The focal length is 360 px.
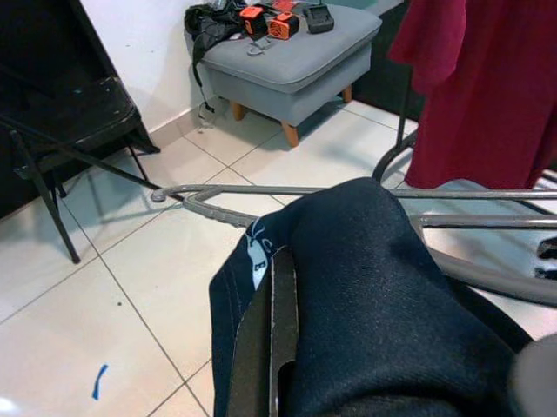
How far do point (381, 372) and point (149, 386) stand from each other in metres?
0.909

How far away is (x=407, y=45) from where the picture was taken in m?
0.621

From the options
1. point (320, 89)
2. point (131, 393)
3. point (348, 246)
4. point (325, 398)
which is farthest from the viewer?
point (320, 89)

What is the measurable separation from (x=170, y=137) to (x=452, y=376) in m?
1.466

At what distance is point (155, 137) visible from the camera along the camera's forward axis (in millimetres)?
1374

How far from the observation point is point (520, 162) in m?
0.722

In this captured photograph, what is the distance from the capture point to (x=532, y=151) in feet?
2.239

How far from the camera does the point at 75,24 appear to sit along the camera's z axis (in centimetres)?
103.0

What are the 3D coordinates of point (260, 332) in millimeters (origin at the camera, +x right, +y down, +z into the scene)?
(-4, 27, 76)

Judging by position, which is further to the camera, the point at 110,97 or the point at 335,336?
the point at 110,97

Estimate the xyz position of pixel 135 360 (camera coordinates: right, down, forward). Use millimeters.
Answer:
(-355, 373, 862)

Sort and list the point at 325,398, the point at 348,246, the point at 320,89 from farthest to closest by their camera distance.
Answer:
1. the point at 320,89
2. the point at 348,246
3. the point at 325,398

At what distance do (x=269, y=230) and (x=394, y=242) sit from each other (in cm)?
5.4

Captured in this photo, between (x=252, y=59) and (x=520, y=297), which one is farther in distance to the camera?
(x=252, y=59)

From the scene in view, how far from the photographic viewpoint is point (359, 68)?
1.247m

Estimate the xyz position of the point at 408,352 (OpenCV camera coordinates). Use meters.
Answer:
(0.024, 0.027, 0.065)

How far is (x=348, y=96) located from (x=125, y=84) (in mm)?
832

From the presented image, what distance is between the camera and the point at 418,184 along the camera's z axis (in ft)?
3.124

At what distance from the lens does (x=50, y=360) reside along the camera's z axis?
881 mm

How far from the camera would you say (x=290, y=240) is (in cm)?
11.3

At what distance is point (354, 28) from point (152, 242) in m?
0.935

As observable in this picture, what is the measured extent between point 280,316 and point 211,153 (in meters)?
1.316
